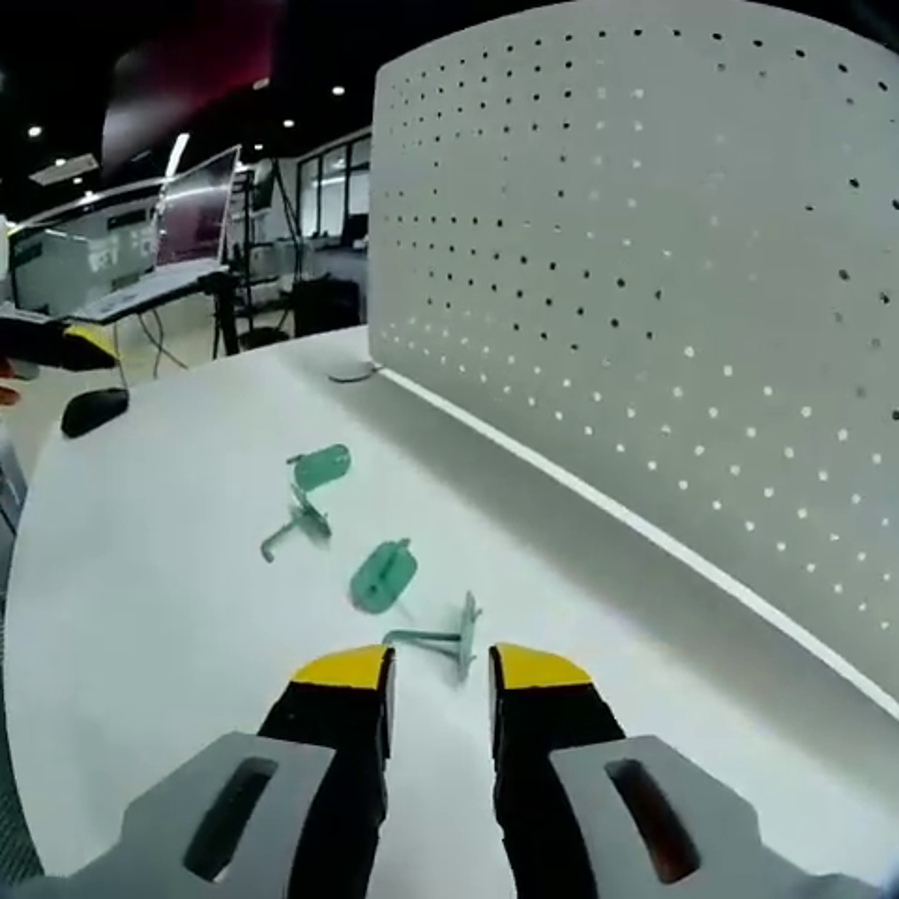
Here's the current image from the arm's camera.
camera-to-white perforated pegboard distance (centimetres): 16
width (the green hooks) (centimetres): 3
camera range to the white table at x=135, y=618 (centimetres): 16
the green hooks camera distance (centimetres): 20
